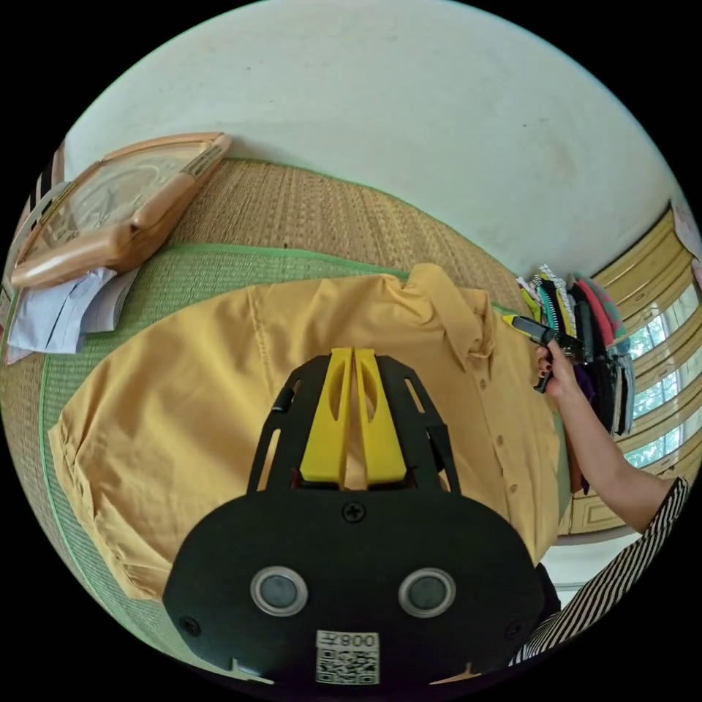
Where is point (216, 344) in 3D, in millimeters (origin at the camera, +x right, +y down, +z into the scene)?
(-121, -13, 155)

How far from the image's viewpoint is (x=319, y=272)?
233 millimetres

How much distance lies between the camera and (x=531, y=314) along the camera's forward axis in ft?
2.054

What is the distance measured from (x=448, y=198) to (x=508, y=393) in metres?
0.507

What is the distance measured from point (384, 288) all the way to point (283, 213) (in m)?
0.194

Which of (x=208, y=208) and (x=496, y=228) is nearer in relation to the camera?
(x=208, y=208)

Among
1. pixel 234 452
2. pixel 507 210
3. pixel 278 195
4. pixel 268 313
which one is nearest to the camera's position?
pixel 234 452

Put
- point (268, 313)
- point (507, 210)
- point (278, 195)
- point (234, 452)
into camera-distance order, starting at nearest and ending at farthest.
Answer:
point (234, 452), point (268, 313), point (278, 195), point (507, 210)

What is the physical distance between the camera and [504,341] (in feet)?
1.265

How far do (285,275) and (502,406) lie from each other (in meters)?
0.393

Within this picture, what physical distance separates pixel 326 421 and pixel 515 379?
1.465ft

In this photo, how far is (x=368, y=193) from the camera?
373 mm

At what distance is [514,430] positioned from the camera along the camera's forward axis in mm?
299

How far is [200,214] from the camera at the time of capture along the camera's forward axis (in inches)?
7.65

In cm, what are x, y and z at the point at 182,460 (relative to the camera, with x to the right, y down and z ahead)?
(-13.7, 8.1, 11.6)

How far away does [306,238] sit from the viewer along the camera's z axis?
9.80 inches

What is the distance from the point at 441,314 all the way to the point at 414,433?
22.8 cm

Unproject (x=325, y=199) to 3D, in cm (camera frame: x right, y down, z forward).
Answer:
(-5.3, -28.6, 30.4)

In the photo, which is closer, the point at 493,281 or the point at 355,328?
the point at 355,328

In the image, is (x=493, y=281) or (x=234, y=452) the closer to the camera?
(x=234, y=452)

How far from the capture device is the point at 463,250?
471 millimetres

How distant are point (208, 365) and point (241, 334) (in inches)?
1.59

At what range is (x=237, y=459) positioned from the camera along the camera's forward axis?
13.6cm
